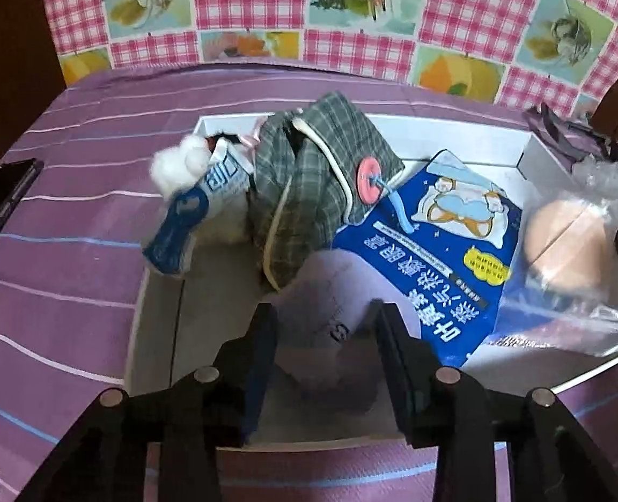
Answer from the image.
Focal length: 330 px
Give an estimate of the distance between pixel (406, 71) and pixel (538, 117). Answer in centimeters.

18.3 cm

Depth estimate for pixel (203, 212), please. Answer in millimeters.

131 mm

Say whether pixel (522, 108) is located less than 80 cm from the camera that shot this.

Yes

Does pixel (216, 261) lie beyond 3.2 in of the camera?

Yes

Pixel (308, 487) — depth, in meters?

0.111 m

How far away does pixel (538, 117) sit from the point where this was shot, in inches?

12.4 in

